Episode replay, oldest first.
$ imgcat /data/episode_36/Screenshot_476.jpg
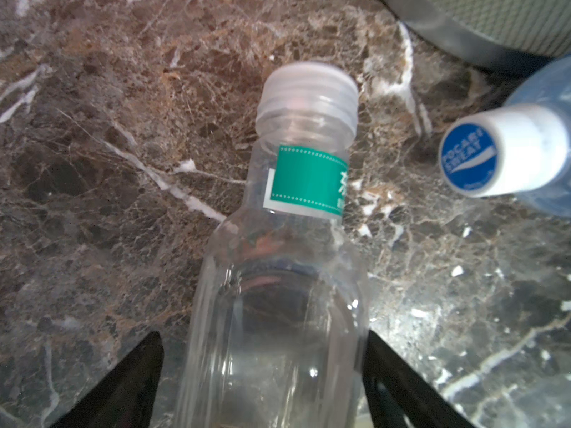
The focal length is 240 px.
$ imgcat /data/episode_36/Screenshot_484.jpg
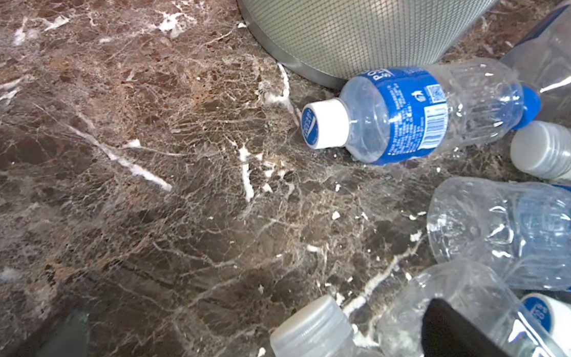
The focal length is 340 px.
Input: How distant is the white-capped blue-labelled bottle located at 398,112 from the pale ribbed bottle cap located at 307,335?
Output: Somewhere around 13.5 cm.
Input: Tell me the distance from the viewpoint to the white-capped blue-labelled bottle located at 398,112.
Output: Maybe 22.6 cm.
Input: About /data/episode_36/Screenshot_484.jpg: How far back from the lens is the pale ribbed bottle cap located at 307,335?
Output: The camera is 17.8 cm from the pale ribbed bottle cap located at 307,335.
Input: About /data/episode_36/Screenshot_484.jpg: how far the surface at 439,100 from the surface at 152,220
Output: Somewhere around 20.4 cm.
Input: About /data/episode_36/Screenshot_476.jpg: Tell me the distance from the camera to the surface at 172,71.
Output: Roughly 12.4 cm.
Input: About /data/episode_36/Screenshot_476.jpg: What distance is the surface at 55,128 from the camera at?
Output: Roughly 11.7 cm from the viewpoint.
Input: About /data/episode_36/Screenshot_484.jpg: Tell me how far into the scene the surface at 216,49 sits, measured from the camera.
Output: Estimated at 28.3 cm.
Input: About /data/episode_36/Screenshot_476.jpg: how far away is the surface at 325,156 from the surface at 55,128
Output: roughly 14.5 cm
